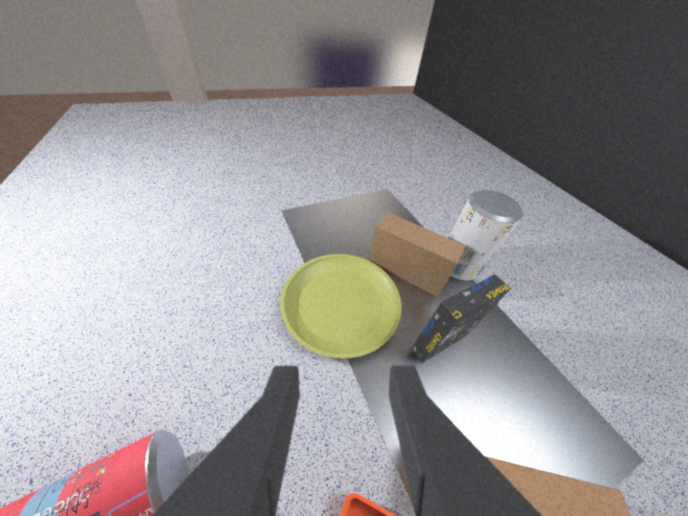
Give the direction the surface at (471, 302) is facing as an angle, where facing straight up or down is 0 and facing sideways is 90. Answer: 0°.
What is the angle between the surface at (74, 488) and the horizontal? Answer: 26°.
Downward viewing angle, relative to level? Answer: 48°.
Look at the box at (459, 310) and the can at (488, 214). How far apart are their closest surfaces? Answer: 7.7 centimeters.
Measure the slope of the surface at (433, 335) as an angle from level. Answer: 90°.
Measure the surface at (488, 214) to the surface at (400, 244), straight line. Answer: 10.9 centimeters.
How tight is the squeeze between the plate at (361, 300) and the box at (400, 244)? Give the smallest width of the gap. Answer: 1.2 centimeters.
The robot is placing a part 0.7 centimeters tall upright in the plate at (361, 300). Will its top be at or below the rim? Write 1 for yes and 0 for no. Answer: 1
